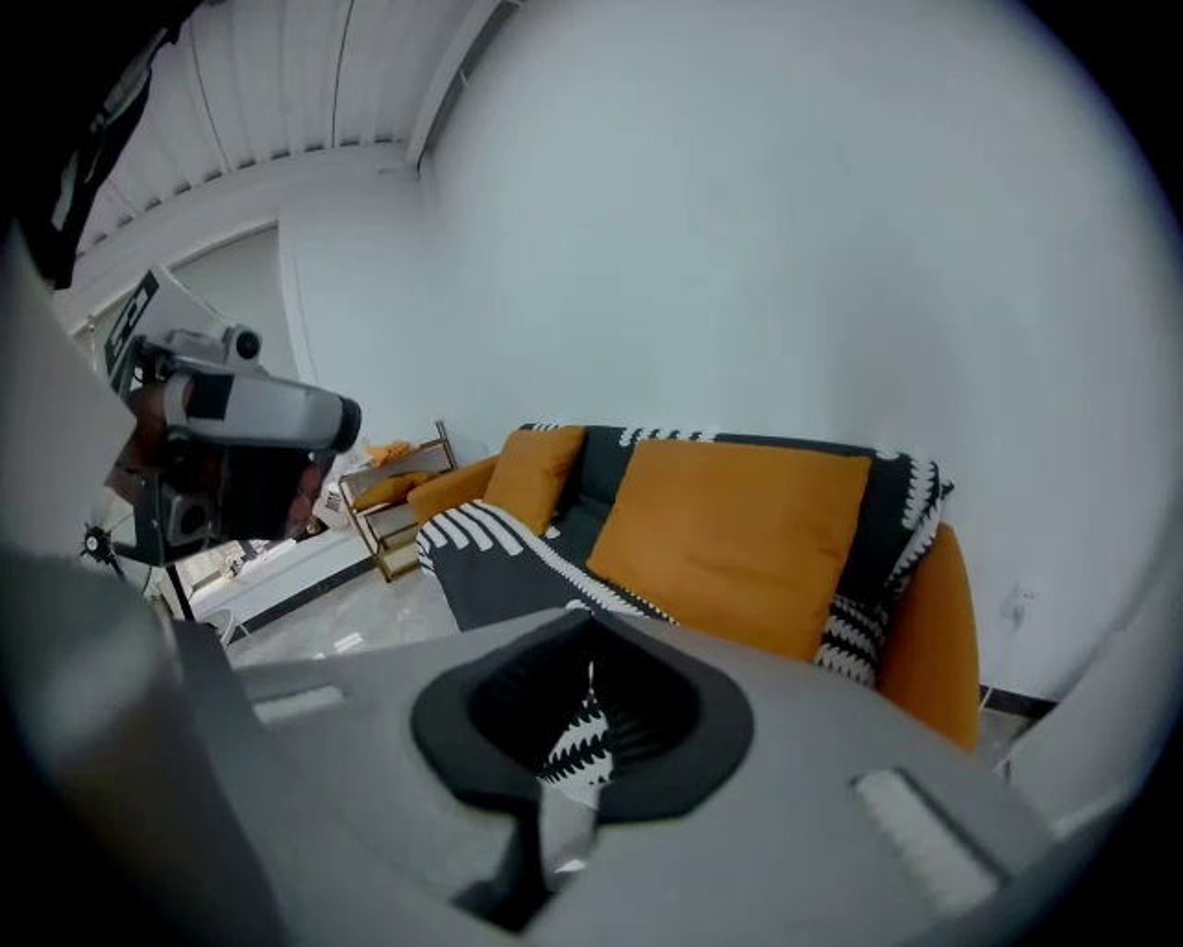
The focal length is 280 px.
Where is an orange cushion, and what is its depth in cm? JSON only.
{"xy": [536, 461], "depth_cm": 98.9}
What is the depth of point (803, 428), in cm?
52.7
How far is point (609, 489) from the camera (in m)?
0.893
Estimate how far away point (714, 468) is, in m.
0.520
